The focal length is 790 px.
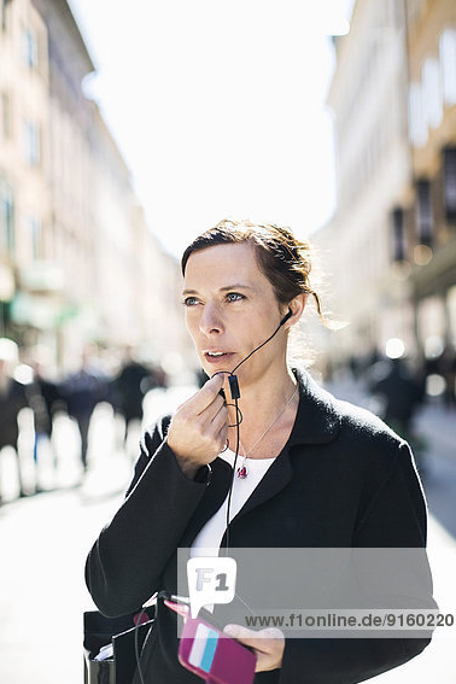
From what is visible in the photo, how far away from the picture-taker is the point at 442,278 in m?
26.3

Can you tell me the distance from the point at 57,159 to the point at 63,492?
29052 millimetres

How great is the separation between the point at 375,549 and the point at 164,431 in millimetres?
647

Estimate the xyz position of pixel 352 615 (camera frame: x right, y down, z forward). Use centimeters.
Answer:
(28, 61, 175)

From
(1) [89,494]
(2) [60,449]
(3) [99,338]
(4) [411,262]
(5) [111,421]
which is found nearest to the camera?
(1) [89,494]

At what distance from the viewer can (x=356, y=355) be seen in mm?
44848

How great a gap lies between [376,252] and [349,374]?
7.91 m

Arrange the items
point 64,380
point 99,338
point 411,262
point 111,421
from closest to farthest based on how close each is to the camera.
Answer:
point 64,380 → point 111,421 → point 411,262 → point 99,338

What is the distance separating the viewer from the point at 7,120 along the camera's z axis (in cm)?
2756

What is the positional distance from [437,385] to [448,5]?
12.3 meters

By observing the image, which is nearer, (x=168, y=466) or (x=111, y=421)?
(x=168, y=466)

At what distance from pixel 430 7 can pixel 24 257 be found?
1700 centimetres

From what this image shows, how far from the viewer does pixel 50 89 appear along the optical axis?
3447 centimetres

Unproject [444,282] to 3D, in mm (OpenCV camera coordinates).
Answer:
(7146, -1951, 26013)

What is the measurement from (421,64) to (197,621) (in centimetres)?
2929

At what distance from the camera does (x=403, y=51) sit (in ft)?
104

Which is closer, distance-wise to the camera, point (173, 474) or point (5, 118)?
point (173, 474)

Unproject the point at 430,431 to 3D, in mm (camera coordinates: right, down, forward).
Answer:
(4074, 1800, 15898)

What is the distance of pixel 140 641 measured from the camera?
192 centimetres

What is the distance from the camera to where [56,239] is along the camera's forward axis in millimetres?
36266

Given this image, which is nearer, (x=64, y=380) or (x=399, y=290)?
(x=64, y=380)

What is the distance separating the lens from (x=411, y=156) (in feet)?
101

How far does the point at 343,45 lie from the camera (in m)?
49.7
